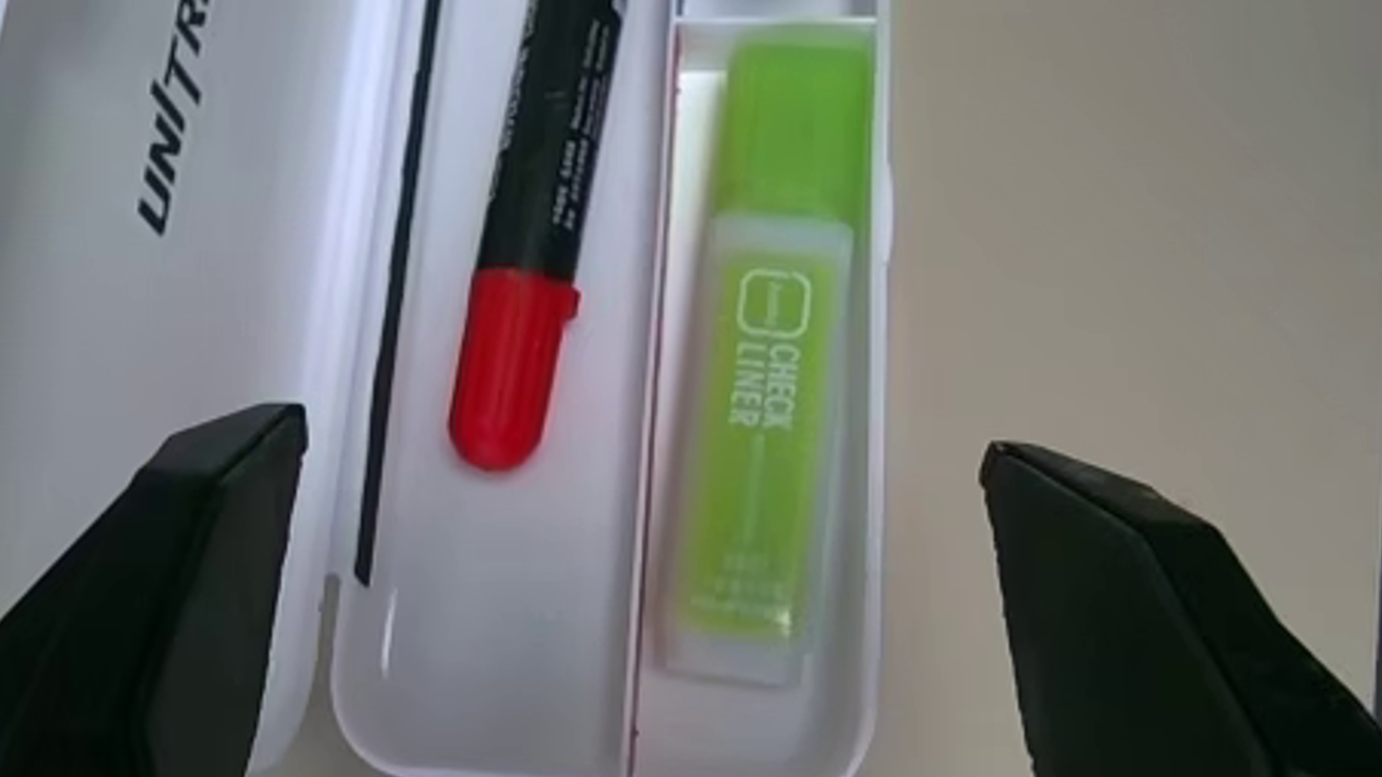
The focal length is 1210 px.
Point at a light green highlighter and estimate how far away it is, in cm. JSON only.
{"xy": [744, 607], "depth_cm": 18.8}
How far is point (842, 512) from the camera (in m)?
0.196
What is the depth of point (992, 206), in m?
0.210
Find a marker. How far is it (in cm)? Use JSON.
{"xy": [521, 292], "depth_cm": 20.5}
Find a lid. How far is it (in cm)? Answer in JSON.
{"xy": [126, 255], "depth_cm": 16.3}
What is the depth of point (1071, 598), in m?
0.102
